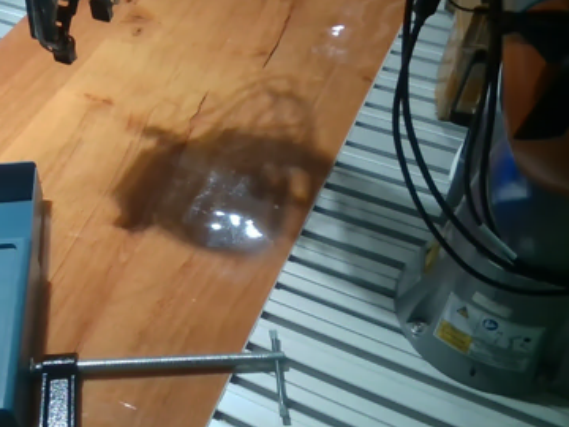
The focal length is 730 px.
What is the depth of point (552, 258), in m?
0.65
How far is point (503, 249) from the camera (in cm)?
66.6
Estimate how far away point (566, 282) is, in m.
0.66
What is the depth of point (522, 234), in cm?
66.1
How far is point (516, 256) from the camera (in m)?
0.66
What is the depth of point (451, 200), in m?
0.72
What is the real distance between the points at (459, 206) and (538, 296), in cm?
10.7
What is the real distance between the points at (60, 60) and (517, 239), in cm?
49.9
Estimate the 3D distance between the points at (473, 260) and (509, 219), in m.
0.05
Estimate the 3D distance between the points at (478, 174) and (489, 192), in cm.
2.2
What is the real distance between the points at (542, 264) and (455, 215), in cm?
8.9
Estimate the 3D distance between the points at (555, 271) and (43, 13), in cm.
54.7
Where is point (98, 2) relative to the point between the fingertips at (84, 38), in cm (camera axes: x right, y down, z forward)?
1.6, -4.5, 0.8
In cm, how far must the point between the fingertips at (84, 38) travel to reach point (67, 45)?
5.5
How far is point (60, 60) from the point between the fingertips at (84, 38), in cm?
5.7
